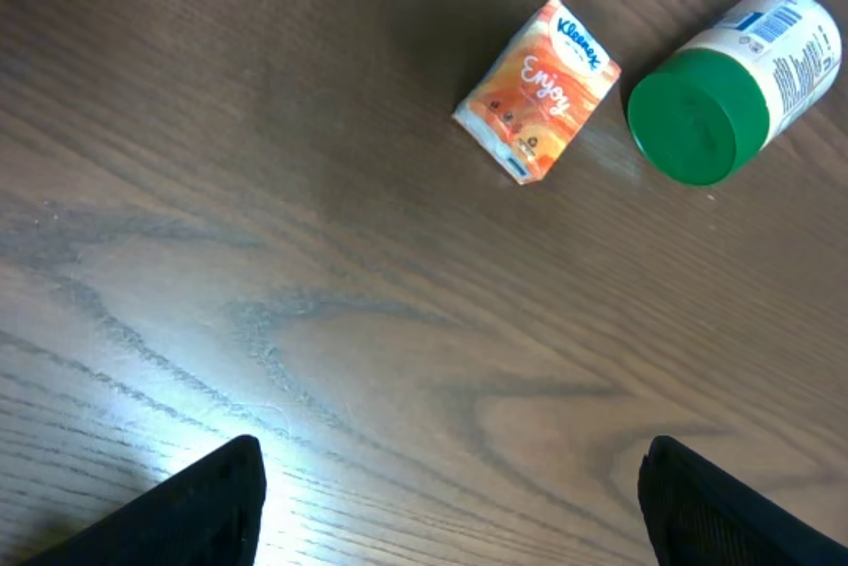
Toward the green-lidded jar: must the orange Kleenex tissue pack shift left or right in the frame?
Right.
If the gripper travels 13in the way it's pointing, do its fingertips stop short of the point level with the orange Kleenex tissue pack?
No.
